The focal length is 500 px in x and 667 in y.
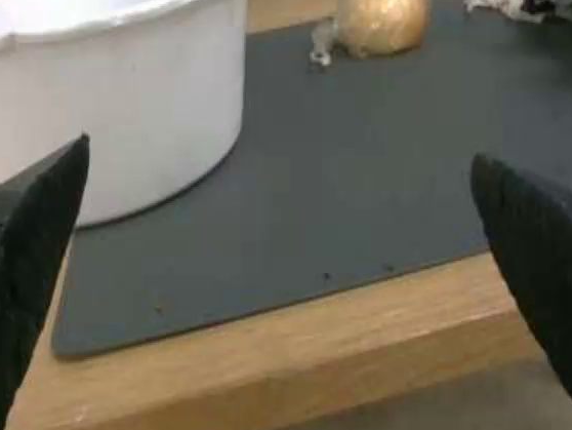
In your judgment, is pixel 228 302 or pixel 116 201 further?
pixel 116 201

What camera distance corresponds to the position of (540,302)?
0.346ft

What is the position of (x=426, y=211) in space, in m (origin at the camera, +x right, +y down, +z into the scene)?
(0.072, -0.002, 0.266)

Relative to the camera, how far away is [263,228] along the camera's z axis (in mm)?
267

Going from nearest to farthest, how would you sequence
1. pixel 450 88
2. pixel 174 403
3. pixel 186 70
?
pixel 174 403 → pixel 186 70 → pixel 450 88

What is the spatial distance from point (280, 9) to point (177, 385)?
52.3 centimetres

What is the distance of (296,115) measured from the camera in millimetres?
371

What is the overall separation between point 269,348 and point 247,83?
26.2cm

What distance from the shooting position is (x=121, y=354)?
212mm

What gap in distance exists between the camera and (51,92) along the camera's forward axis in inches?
9.22

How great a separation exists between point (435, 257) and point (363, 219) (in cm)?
4.1

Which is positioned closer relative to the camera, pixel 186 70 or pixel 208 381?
pixel 208 381

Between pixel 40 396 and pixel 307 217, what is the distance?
14.4cm

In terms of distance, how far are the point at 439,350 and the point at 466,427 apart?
109.6 centimetres

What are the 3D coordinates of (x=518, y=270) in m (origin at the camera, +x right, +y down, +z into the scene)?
(0.049, 0.009, 0.112)

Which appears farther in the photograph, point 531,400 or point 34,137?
point 531,400

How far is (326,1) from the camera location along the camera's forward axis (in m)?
0.657

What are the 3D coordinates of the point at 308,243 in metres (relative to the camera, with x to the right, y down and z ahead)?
(0.010, 0.010, 0.253)

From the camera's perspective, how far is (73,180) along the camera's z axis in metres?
0.112

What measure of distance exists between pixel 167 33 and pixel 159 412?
137 millimetres

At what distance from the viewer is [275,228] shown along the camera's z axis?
0.873 feet

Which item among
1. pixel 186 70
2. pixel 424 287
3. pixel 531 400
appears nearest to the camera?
pixel 424 287

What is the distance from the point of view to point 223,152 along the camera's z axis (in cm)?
31.8
